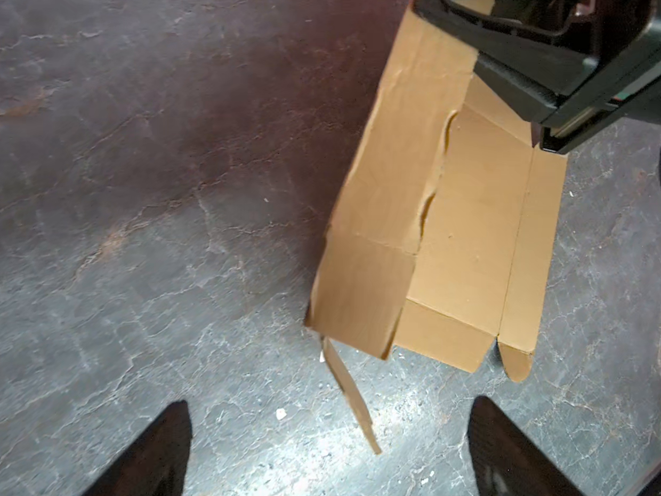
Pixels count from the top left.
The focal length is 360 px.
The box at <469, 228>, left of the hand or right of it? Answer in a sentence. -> The box at <469, 228> is positioned to the gripper's right.
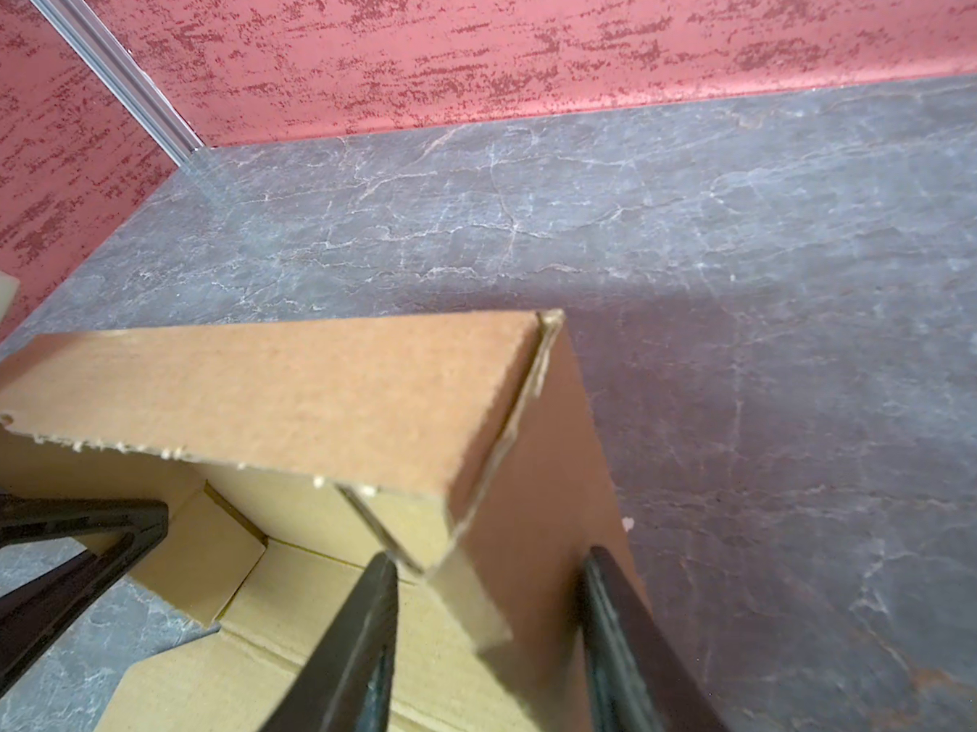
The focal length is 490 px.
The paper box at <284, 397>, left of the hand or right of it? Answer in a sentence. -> The paper box at <284, 397> is positioned to the gripper's left.
